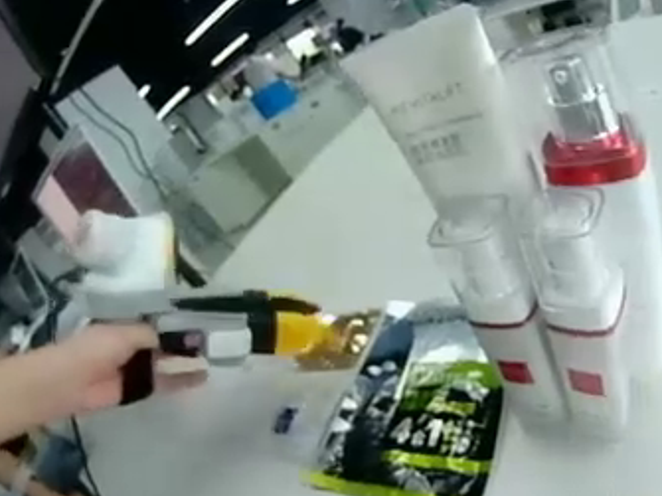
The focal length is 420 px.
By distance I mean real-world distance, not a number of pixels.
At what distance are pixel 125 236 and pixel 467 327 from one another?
23.8cm

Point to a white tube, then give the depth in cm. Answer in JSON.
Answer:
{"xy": [439, 95], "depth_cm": 14.2}

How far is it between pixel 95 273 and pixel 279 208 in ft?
1.91

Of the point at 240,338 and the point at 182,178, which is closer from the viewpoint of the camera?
the point at 240,338

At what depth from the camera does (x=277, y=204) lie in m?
0.86

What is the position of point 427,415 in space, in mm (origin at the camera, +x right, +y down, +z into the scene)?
(57, 98, 227)

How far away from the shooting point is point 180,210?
3.92 metres

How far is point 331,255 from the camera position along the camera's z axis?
1.639ft

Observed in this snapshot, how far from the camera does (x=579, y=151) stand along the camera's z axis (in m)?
0.12

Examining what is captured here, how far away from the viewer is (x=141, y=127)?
4110 mm

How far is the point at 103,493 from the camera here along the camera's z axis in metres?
0.39

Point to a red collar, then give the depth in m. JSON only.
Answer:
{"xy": [591, 155], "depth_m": 0.118}

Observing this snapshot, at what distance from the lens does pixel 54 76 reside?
132.07 inches

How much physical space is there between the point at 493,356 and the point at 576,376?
38 mm

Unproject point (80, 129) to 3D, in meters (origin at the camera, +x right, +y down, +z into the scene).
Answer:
(-0.427, -0.224, 0.610)

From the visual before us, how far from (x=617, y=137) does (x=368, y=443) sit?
0.707 ft

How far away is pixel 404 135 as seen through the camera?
0.16 m

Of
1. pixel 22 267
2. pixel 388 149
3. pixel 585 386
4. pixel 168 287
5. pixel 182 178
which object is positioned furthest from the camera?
pixel 182 178

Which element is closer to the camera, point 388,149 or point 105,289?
point 105,289
